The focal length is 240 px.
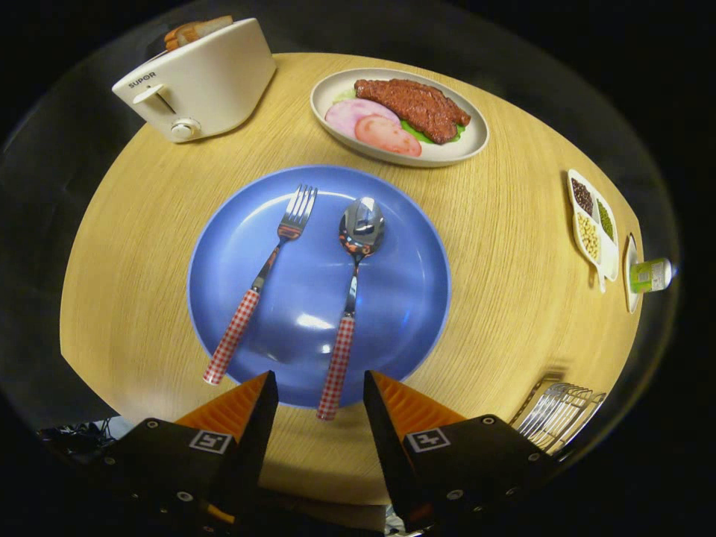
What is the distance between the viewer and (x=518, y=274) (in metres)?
0.213

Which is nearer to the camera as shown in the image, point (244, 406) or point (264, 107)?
point (244, 406)

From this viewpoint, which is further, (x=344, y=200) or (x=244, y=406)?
(x=344, y=200)

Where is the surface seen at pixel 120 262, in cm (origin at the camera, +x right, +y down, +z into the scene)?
(-28.6, -1.4, 19.3)

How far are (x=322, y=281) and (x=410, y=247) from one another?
79 mm

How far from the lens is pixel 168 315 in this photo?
0.190 metres

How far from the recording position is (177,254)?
199 millimetres

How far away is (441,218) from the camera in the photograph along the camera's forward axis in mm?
219

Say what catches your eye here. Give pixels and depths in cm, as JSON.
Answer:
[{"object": "blue plate", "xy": [412, 298], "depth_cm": 19.5}, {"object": "spoon", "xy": [352, 298], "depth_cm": 19.4}, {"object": "fork", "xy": [262, 280], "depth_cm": 17.8}]

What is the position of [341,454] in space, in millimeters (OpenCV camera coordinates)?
(-6, 214, 176)

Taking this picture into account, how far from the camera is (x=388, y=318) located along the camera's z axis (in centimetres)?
19.4

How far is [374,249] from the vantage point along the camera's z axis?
18.8cm

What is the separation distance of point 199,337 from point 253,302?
61 mm

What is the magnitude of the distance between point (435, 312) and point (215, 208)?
0.232 metres

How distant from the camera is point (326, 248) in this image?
203 millimetres

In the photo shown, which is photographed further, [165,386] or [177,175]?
[177,175]

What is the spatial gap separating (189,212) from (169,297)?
0.346 ft

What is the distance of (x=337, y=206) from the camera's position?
207mm
